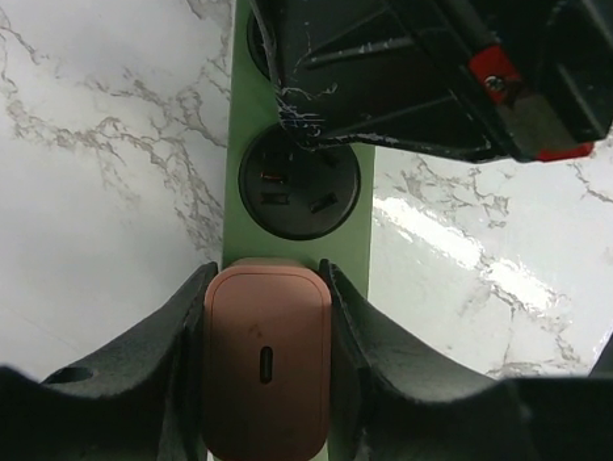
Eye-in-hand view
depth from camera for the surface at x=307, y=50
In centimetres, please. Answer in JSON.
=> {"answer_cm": 11.3}
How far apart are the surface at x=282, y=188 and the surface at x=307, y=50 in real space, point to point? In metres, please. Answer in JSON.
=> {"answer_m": 0.049}
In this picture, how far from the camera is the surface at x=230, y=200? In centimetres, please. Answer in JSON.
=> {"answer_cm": 15.4}
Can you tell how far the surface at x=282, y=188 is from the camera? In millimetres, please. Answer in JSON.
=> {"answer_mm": 154}
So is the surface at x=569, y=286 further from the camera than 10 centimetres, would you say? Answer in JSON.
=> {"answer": true}
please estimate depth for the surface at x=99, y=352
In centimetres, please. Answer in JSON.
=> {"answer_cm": 8.5}
